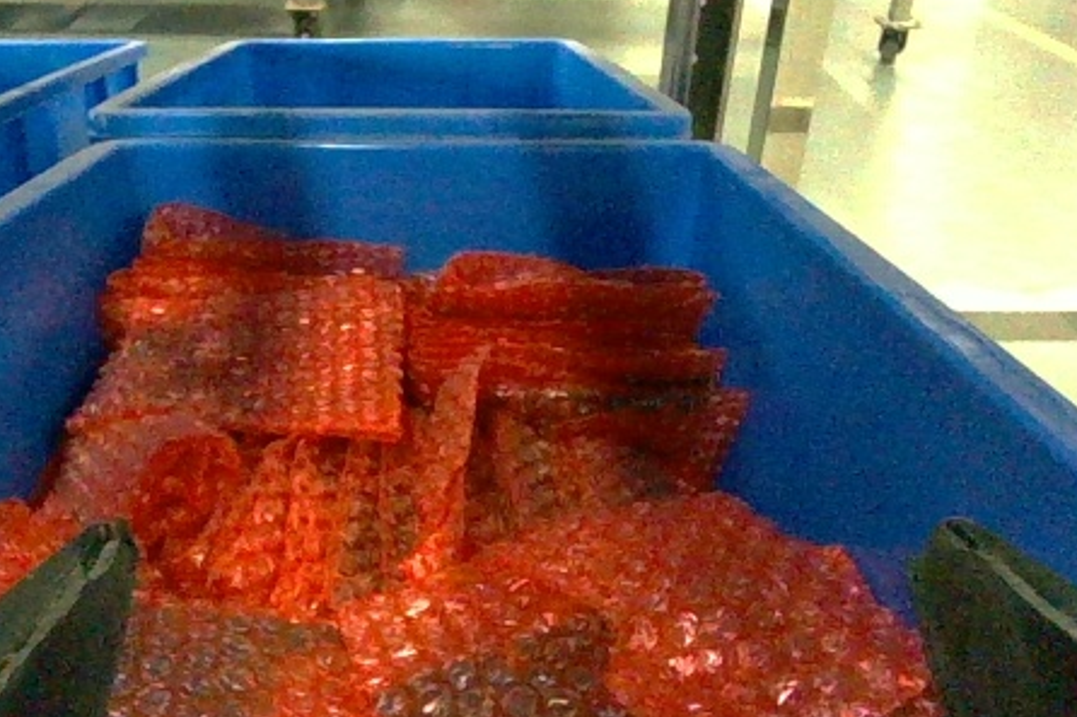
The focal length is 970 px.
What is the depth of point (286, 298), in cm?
46.2
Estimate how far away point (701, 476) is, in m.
0.439
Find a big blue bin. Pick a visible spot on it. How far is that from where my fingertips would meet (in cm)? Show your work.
Where the fingertips would meet: pixel (516, 547), depth ≈ 10.1 cm
Big blue bin: pixel (281, 90), depth ≈ 97.2 cm
Ahead = object depth - fingertip depth = 97.2 - 10.1 = 87.1 cm
Right of the fingertips ≈ -15.9 cm
Down from the fingertips ≈ -26.3 cm
Total distance = √(ahead² + right² + down²) = √(87.1² + (-15.9)² + (-26.3)²) = 92.4 cm
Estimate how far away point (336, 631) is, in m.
0.283
